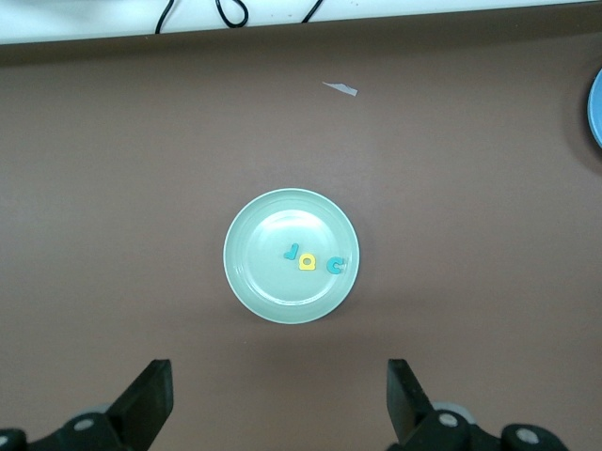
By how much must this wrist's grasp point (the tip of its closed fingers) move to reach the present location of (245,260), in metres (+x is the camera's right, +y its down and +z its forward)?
(-0.076, -0.016, 0.381)

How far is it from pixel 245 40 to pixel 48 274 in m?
0.48

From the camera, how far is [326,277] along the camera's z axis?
0.54m

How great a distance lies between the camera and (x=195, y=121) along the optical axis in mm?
562

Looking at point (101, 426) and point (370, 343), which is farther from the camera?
point (370, 343)

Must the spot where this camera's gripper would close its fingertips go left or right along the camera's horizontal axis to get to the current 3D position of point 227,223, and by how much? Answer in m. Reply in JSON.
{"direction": "left", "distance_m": 0.107}

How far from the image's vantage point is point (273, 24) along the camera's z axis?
56.3 centimetres

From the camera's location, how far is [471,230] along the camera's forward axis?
1.791 feet

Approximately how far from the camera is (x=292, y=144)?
55.7cm

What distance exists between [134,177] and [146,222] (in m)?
0.07

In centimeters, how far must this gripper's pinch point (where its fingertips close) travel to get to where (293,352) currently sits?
40.7

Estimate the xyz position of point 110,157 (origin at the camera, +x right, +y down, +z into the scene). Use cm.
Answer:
(-30.2, -11.3, 56.6)

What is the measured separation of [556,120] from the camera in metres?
0.54

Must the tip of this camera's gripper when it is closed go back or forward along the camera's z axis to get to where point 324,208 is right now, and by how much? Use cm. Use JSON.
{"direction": "forward", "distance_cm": 37.3}

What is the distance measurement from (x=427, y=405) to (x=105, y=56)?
662 millimetres

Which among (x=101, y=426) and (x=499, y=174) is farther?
(x=499, y=174)

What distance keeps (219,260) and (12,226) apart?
0.34m

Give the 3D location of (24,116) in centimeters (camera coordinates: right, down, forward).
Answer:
(-44.2, -18.0, 57.2)

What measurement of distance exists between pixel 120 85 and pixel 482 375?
2.333ft

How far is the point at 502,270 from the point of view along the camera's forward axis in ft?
1.78

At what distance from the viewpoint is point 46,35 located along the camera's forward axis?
57.2cm

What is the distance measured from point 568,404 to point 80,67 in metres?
0.91

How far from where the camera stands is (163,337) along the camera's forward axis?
0.56 meters

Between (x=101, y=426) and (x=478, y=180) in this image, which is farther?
(x=478, y=180)

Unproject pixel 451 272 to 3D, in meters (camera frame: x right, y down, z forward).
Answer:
(0.221, 0.065, 0.546)
